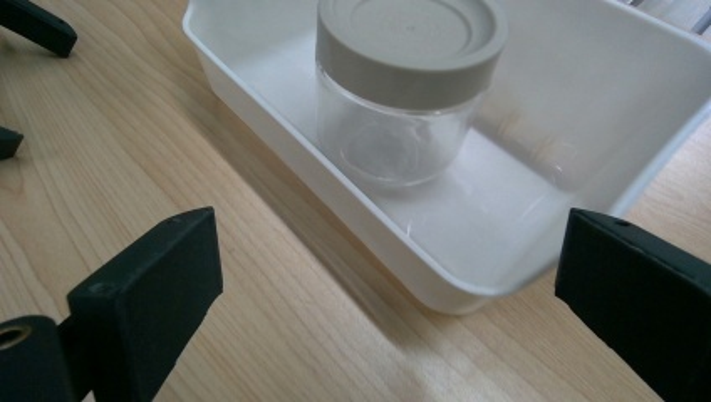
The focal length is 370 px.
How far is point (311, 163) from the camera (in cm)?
16.5
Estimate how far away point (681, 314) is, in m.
0.063
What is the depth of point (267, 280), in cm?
17.6
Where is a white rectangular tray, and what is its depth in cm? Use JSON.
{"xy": [596, 104], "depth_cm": 19.0}
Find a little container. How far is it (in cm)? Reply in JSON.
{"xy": [408, 52], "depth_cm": 14.2}
